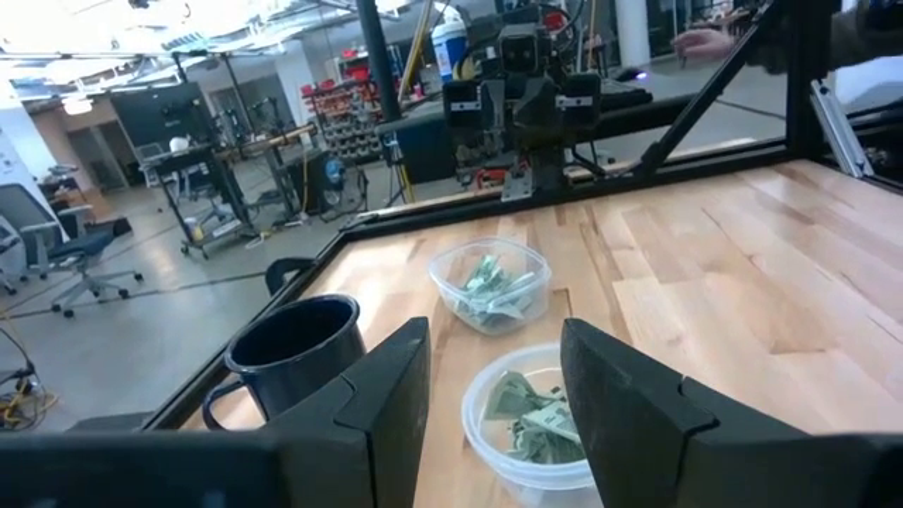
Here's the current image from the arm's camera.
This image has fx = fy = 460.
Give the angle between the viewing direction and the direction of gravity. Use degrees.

63

